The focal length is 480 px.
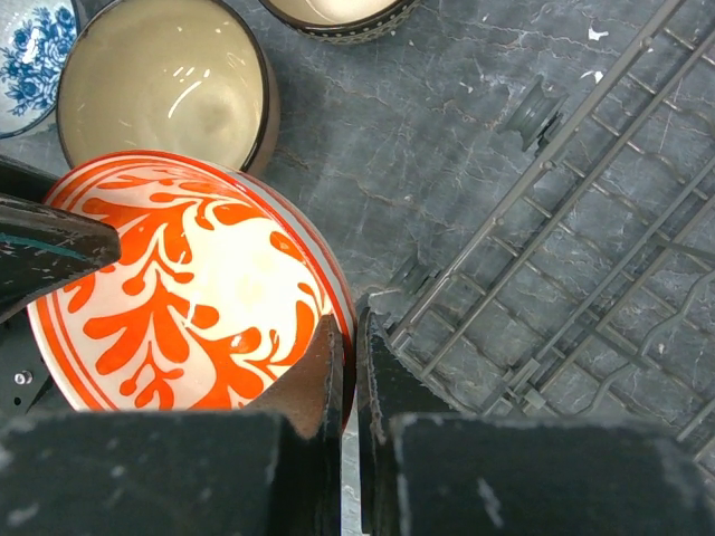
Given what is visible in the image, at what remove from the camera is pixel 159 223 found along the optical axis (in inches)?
6.78

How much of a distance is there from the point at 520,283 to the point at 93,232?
0.746 feet

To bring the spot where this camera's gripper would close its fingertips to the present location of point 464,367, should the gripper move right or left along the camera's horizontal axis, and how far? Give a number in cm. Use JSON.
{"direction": "right", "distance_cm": 6.7}

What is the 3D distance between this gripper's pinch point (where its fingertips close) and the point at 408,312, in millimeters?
156

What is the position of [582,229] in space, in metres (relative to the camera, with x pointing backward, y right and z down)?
(-0.279, 0.131, -0.022)

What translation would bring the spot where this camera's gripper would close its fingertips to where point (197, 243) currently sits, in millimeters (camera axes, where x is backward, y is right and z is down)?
(-29, -57, -26)

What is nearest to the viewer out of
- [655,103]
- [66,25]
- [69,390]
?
[69,390]

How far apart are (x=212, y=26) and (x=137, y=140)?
0.089 m

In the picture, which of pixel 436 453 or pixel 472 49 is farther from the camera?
pixel 472 49

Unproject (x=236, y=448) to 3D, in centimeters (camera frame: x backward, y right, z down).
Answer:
(-3.3, -0.8, 1.2)

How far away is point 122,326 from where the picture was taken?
17.9 cm

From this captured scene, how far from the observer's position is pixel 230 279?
0.183 metres

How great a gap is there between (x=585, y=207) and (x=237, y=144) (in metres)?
0.215

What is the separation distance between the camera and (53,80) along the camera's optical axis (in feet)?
1.123

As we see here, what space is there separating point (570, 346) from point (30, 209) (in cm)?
26.9

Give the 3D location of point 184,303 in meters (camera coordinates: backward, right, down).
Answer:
(-0.186, -0.067, 0.014)

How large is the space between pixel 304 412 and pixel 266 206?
0.219 feet

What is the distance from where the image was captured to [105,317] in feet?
0.577

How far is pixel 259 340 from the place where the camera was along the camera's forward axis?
7.32 inches

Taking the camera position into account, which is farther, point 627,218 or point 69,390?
point 627,218

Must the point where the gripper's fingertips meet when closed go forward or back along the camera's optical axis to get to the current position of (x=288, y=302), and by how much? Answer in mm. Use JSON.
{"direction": "forward", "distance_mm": 29}

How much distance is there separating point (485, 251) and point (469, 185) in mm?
41

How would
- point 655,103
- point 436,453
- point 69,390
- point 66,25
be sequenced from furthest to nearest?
point 66,25 → point 655,103 → point 69,390 → point 436,453

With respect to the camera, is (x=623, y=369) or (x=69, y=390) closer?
(x=69, y=390)

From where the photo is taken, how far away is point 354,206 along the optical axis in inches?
12.11

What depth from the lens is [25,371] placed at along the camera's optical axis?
0.350m

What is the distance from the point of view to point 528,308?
0.938ft
